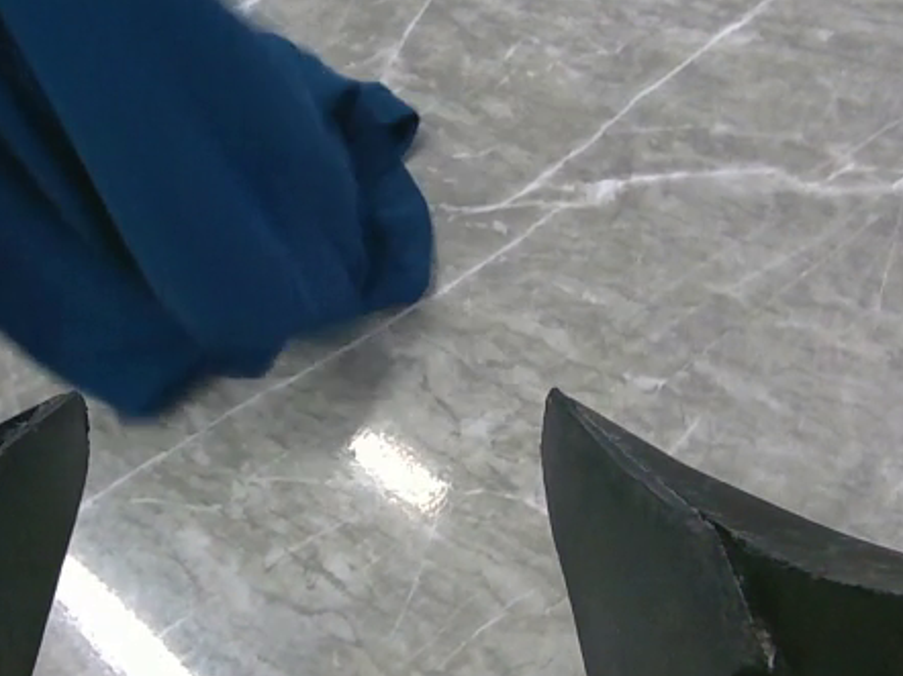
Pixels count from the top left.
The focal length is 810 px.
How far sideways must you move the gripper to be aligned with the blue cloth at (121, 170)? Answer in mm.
The off-center distance of the blue cloth at (121, 170) from the gripper centerline is 69 millimeters to the left.
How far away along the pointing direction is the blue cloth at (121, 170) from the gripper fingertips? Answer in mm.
The fingertips would draw level with the blue cloth at (121, 170) after a forward move of 128 millimeters.
